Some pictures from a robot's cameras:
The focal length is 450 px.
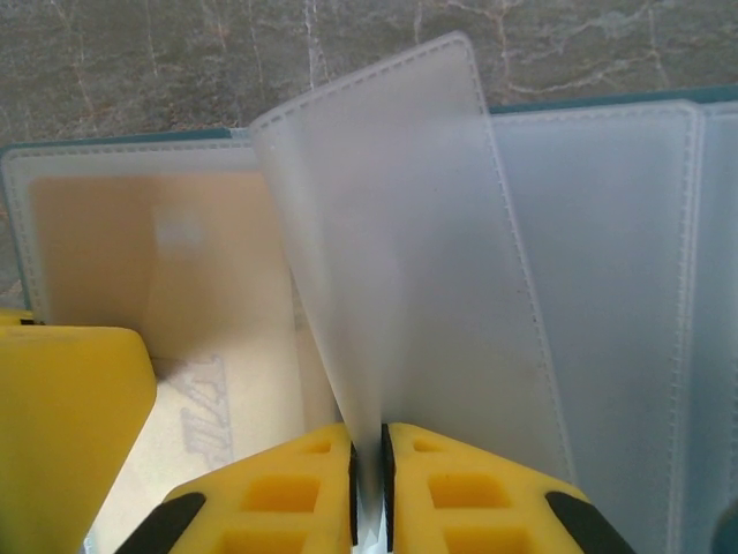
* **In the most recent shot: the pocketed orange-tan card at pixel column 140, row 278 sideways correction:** 5.2 centimeters left
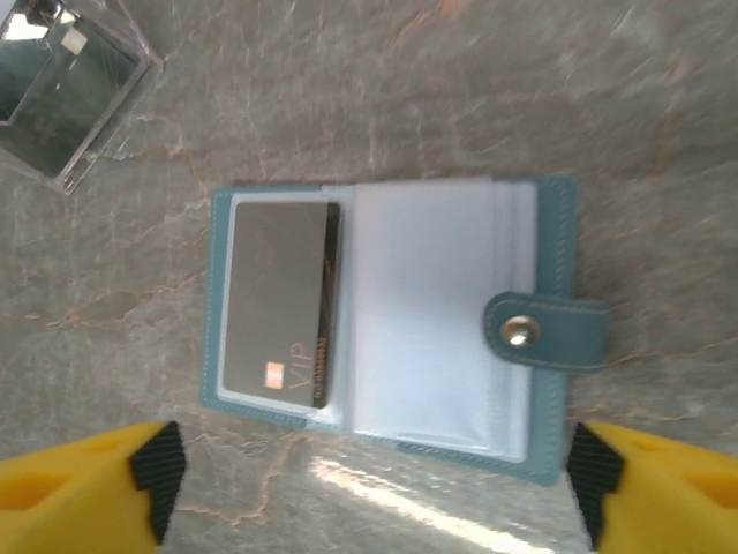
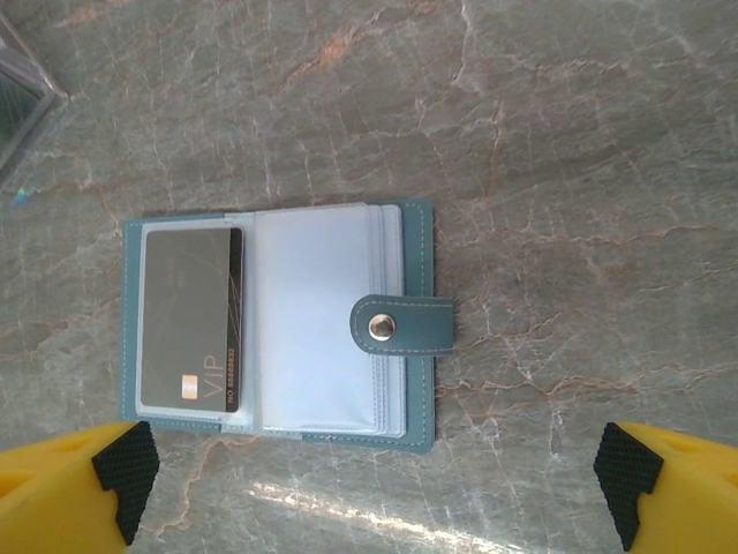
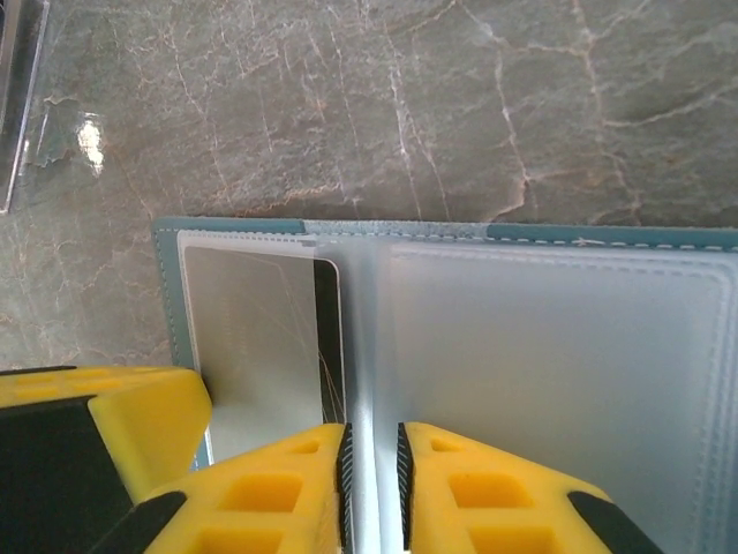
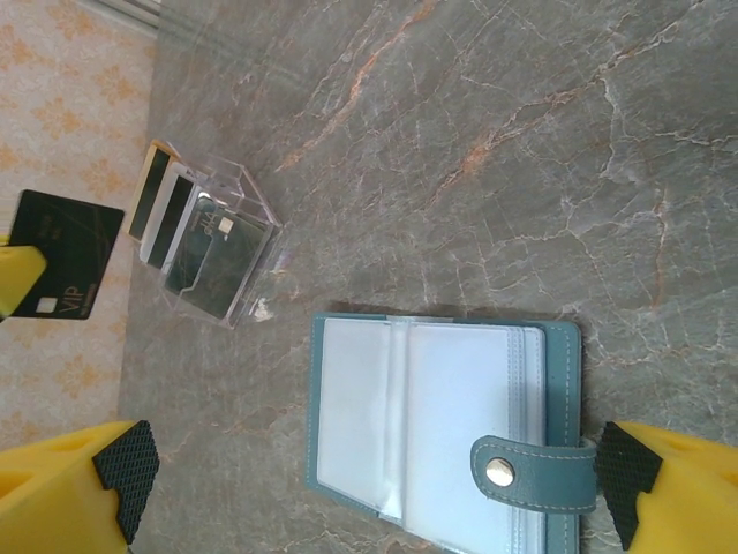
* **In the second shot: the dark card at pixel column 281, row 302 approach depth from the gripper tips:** 10.0 centimeters
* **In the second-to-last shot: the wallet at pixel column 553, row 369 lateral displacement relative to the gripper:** 3.2 centimeters right
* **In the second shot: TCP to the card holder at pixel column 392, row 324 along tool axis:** 7.7 centimeters
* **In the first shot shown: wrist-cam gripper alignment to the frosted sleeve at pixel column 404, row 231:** 0.5 centimeters right and 4.4 centimeters up
